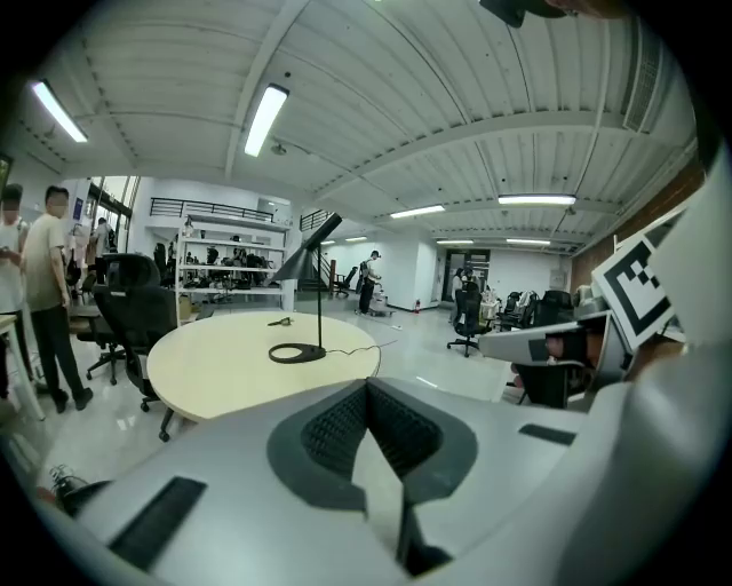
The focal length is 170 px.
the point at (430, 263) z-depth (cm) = 570
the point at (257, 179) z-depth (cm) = 290
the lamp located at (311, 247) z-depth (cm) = 59
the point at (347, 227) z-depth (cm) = 624
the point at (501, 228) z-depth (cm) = 437
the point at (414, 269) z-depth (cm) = 536
